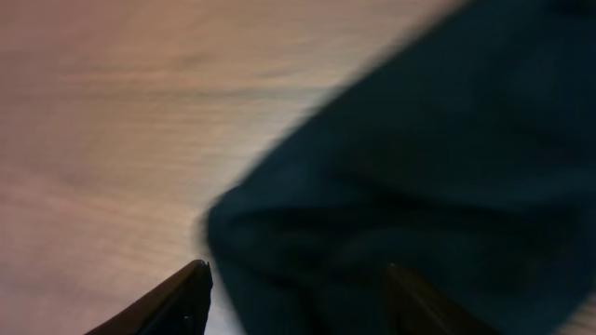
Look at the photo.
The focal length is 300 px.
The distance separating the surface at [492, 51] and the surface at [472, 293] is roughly 177 mm.
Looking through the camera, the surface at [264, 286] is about 220 mm away.
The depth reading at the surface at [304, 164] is 227 mm.
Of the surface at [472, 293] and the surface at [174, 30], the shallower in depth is the surface at [472, 293].
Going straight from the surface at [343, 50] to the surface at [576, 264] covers 223 mm.
